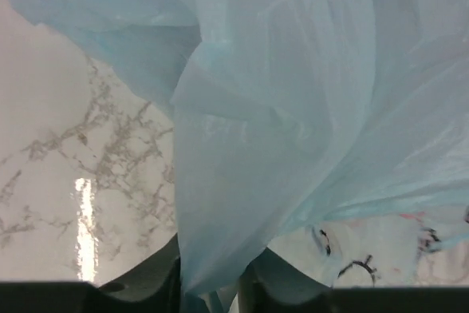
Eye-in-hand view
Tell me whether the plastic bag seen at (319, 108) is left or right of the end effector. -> Right
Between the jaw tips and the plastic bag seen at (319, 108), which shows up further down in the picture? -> The jaw tips
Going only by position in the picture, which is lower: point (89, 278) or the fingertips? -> Point (89, 278)
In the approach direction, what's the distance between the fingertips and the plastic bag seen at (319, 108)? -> About 9.5 cm
